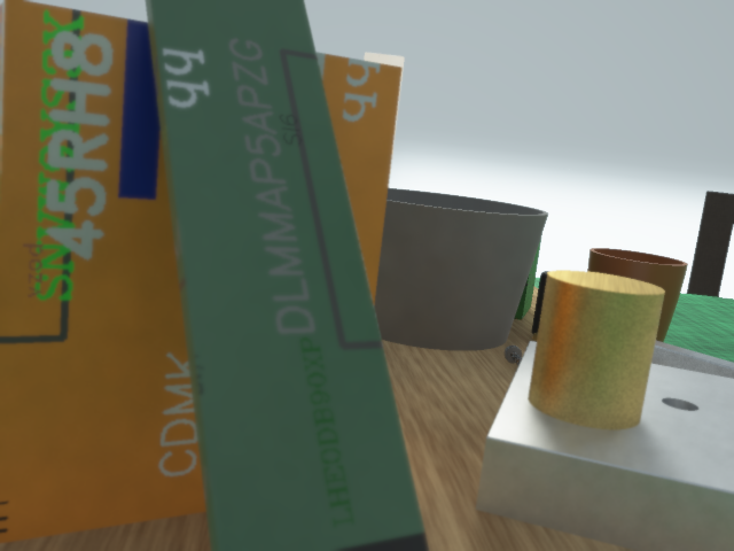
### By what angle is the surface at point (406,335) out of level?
80°.

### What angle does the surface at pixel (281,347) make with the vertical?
38°.

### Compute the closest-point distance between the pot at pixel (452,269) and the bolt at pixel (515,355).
1.9 cm.

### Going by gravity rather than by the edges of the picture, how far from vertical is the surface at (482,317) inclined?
10°.

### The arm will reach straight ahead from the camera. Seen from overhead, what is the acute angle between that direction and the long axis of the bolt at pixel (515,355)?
5°.

